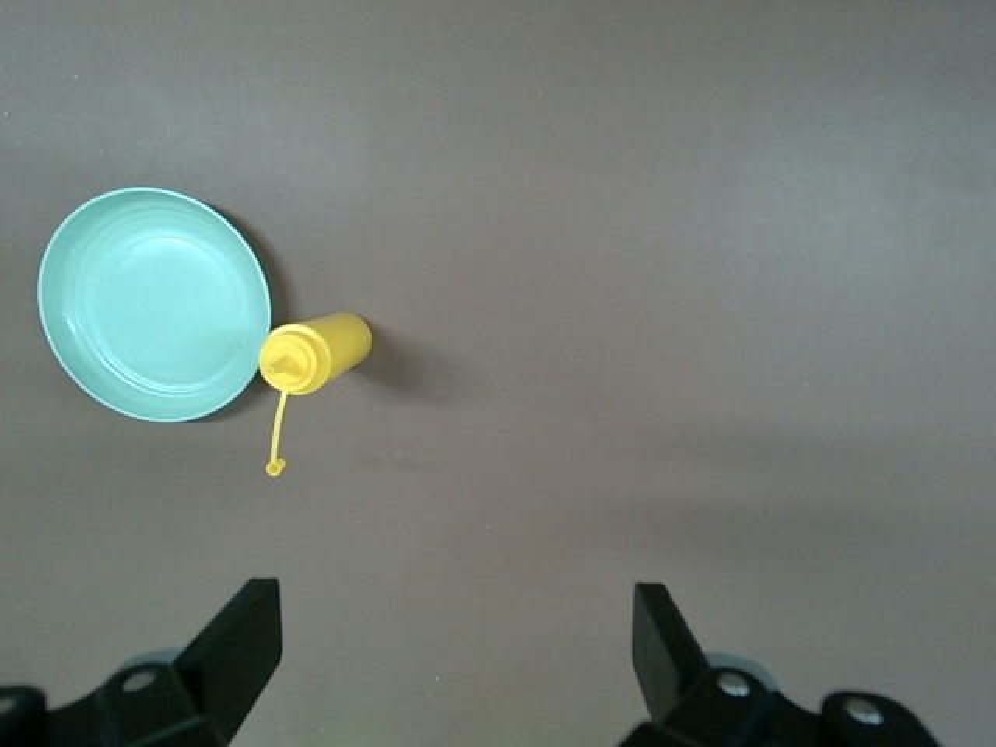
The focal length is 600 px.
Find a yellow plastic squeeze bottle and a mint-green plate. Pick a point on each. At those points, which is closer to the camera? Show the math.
Yellow plastic squeeze bottle: at (305, 354), depth: about 38.5 cm
Mint-green plate: at (153, 296), depth: about 52.3 cm
Comparison: 38.5 < 52.3
Answer: yellow plastic squeeze bottle
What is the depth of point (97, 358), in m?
0.53
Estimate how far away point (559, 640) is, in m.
0.58
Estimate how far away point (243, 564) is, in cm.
57.8
